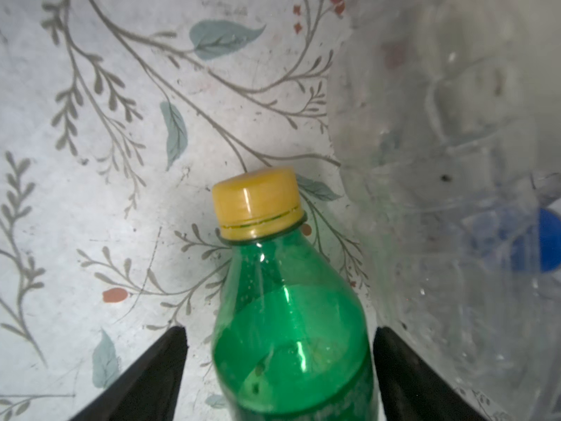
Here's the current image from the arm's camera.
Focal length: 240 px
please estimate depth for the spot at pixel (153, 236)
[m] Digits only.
0.11
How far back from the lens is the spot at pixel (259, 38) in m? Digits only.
0.10
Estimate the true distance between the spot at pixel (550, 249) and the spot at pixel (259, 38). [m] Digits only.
0.15
